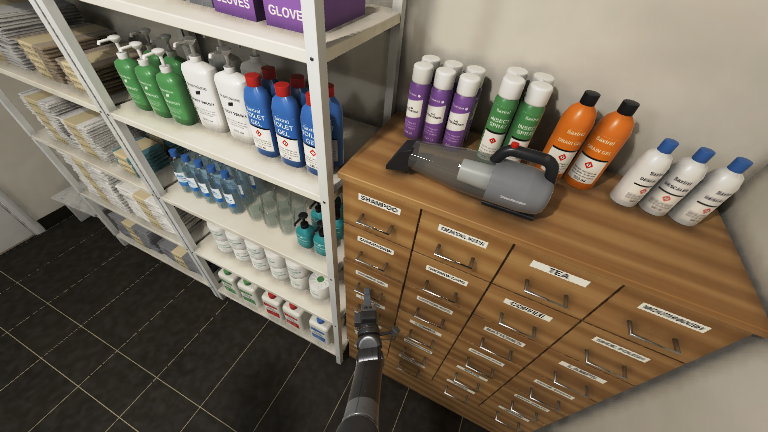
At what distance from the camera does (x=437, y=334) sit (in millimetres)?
1087

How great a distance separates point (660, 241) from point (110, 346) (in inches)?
96.01

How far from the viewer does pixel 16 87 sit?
1816 millimetres

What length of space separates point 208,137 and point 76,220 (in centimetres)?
218.2

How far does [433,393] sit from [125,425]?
4.862 ft

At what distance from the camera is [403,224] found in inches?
31.29

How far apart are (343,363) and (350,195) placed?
126.7cm

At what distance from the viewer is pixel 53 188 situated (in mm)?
2144

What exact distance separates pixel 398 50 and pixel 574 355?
0.975m

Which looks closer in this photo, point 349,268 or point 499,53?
point 499,53

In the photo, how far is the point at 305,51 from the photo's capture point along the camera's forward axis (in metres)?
0.555

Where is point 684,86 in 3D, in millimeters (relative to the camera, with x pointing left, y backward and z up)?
(-667, -677, 287)

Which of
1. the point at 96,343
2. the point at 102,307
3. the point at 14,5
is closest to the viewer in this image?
the point at 14,5

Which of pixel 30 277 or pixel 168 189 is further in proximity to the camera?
pixel 30 277

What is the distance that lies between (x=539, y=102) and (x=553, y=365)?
2.450 feet

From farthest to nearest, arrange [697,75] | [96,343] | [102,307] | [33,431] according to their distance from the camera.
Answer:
[102,307], [96,343], [33,431], [697,75]

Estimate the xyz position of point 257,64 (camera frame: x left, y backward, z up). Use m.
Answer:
(0.366, -0.882, 0.438)

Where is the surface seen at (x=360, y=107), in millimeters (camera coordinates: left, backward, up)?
(83, -1076, 383)

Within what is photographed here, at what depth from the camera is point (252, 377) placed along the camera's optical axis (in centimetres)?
162.8

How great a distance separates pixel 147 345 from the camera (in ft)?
5.573

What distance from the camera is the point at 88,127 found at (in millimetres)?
1291

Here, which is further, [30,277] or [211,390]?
[30,277]

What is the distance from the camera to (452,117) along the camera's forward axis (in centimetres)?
79.8
